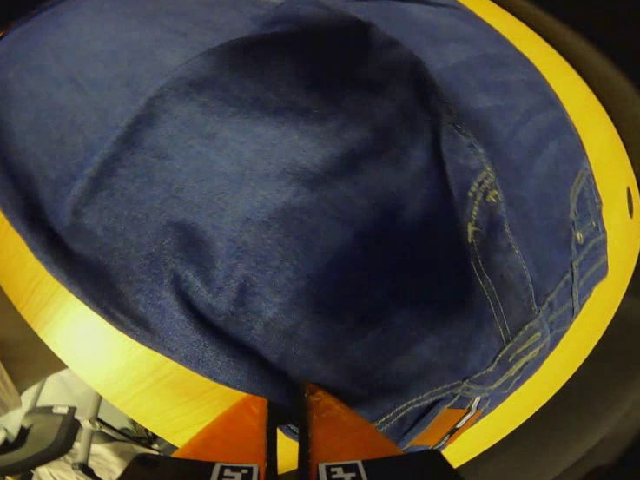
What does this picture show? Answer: A pair of dark blue jeans lies on a yellowish wooden surface, with the orange-tipped fingers of a gripper at the bottom edge.
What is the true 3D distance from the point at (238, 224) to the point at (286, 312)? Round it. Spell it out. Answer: Four centimetres
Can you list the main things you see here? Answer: Blue jeans, a yellowish wooden surface, orange gripper fingers with printed markers
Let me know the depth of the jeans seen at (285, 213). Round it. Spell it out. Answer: Eleven centimetres
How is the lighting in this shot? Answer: It is uneven, with a bright glare on the wood at the lower left and dark shadows over the denim.
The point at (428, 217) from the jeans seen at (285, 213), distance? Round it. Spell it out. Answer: Six centimetres
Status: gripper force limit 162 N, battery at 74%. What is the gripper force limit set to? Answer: 162 N
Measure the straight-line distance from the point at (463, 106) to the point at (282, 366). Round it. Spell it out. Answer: Seventeen centimetres
